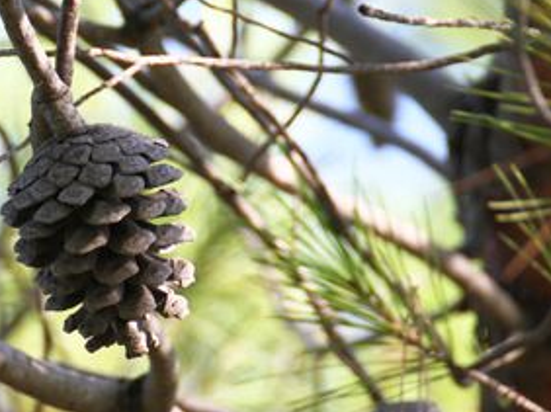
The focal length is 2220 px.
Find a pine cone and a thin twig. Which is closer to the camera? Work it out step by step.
Pine cone: at (102, 235), depth ≈ 77.8 cm
Thin twig: at (305, 67), depth ≈ 87.3 cm
Comparison: 77.8 < 87.3
Closer to the camera: pine cone
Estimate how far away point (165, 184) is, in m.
0.775
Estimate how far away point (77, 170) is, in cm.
77.9
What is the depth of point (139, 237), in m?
0.780
